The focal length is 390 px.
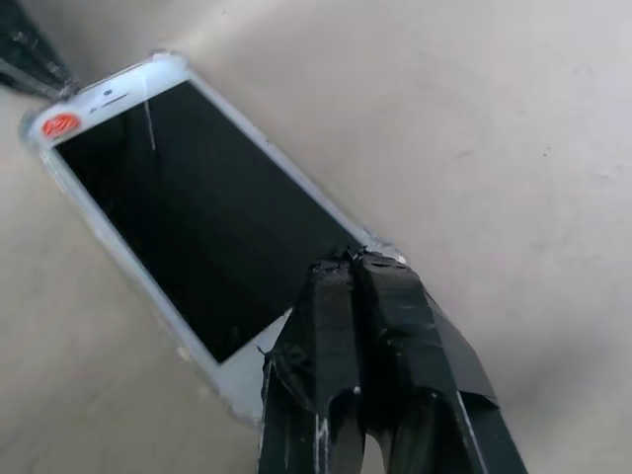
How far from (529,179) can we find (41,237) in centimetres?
15.0

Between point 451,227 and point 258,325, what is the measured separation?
6.2 centimetres

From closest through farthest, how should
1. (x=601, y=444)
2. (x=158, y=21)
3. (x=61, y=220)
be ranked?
(x=601, y=444), (x=61, y=220), (x=158, y=21)

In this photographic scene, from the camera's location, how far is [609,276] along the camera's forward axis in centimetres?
10.7

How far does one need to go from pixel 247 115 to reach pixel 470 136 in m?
0.07

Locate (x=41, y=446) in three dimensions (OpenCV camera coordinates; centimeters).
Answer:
(-6.5, 5.1, 9.2)

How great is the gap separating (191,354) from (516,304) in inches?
3.41

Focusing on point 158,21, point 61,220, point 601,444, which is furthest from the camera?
point 158,21

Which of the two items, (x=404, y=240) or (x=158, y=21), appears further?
(x=158, y=21)

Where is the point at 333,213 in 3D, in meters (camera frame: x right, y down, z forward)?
(0.007, -0.007, 0.115)

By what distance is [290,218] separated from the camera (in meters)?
0.11

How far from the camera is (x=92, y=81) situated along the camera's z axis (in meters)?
0.14

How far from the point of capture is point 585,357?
0.320 feet

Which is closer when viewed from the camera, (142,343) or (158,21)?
(142,343)

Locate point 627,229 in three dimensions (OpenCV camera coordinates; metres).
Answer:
(0.093, -0.002, 0.113)

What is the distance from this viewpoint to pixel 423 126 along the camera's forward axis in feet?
0.42

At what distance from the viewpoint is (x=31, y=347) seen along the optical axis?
0.335ft

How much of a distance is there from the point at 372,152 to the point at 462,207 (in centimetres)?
3.3

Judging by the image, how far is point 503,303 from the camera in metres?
0.10

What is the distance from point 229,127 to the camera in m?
0.13

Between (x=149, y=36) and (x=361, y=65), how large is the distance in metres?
0.08

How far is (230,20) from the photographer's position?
15.0cm
